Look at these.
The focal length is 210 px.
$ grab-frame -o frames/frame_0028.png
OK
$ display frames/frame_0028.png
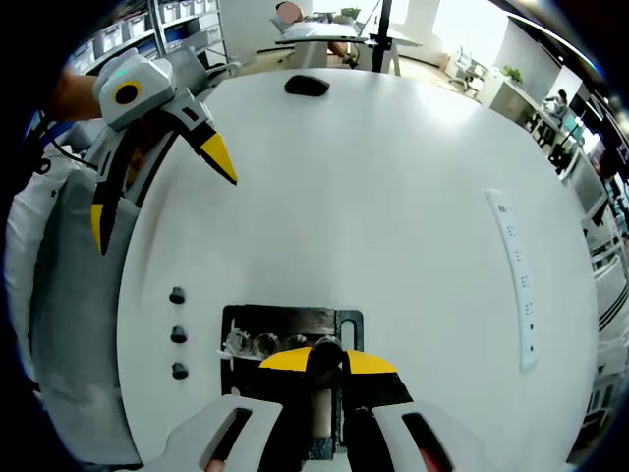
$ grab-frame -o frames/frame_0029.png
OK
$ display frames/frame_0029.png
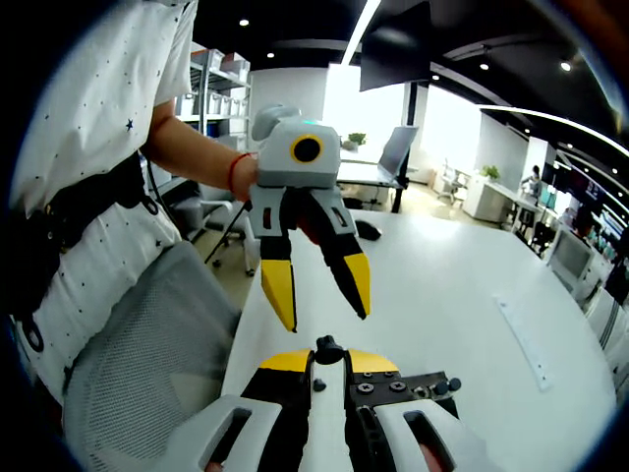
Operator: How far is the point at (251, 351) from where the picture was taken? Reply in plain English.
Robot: 10.9 in.
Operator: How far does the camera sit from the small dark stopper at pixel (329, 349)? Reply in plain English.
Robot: The small dark stopper at pixel (329, 349) sits about 4.6 in away.
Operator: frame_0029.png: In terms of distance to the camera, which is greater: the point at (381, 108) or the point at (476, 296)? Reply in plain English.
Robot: I think the point at (381, 108).
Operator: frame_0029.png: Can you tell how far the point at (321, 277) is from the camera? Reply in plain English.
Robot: 17.0 in or so.
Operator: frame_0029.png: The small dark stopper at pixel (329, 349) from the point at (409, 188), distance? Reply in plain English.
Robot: roughly 180.1 in
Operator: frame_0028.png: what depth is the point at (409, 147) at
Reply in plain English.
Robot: Depth: 11.3 in.
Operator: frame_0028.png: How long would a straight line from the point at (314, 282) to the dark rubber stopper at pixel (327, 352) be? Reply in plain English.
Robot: It comes to 3.6 in.
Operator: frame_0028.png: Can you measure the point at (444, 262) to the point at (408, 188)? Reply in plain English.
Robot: My estimate is 4.2 in.
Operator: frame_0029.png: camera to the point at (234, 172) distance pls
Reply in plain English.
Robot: I'd estimate 9.2 in.
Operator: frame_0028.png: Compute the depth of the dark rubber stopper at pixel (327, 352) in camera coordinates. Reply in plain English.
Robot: It's roughly 4.7 in from the lens.
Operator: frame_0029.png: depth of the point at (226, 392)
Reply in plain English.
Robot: Around 8.4 in.
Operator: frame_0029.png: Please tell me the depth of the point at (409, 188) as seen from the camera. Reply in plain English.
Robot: The depth is 160.1 in.
